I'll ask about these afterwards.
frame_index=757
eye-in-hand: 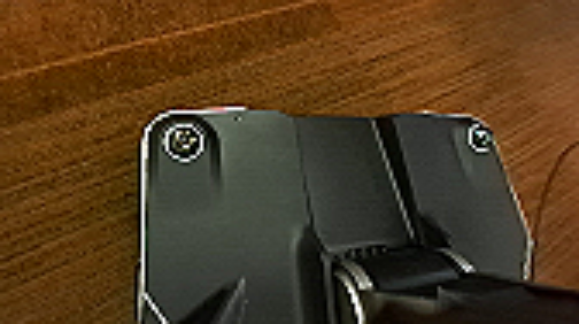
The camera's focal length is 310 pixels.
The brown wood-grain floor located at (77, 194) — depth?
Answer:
0.64 meters
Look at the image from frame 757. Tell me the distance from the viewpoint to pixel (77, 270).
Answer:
0.62 meters
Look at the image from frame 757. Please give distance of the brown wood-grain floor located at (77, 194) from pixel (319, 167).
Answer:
0.50 meters
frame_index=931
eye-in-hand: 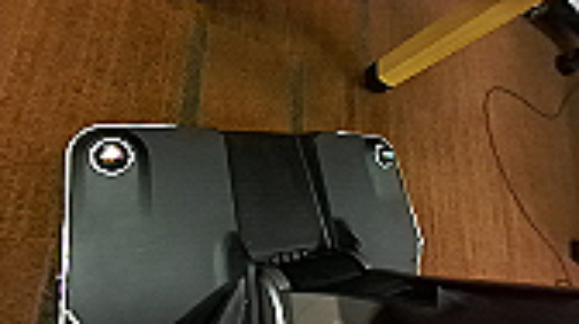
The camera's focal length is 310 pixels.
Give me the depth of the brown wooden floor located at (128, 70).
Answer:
0.77 meters
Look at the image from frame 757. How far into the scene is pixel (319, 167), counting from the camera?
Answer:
0.53 meters
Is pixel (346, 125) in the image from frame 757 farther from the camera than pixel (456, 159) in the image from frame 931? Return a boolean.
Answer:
False
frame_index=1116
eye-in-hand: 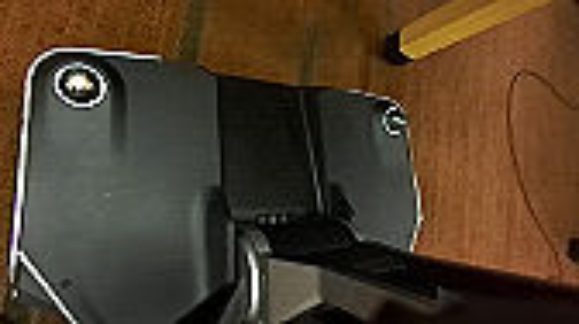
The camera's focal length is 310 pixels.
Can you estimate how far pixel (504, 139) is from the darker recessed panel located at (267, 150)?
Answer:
1.30 meters
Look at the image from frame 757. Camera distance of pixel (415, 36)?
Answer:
1.01 meters
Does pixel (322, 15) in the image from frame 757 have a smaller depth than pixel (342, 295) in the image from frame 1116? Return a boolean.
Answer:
False
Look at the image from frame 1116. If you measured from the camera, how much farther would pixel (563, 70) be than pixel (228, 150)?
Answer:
1.25 meters
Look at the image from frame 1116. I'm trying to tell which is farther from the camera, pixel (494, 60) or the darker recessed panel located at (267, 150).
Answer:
Pixel (494, 60)
